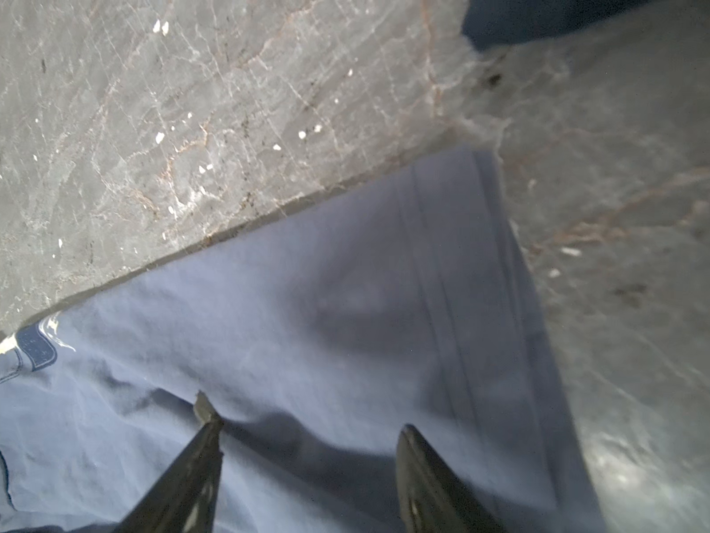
Input: Is the distance from the camera to the spot at [457, 80] greater than the distance to the spot at [234, 483]? Yes or no?
Output: no
Input: Who's closer to the camera, the spot at [577, 45] or the spot at [104, 211]?
Output: the spot at [577, 45]
Input: Checking: how far is the spot at [464, 358] from my camera right now?
Output: about 11.2cm
Input: How far from the camera would you say the spot at [616, 115] is?
Output: about 9.3cm
Input: How far does the spot at [606, 311] lie from the point of view of this shot?
Output: about 9.9cm
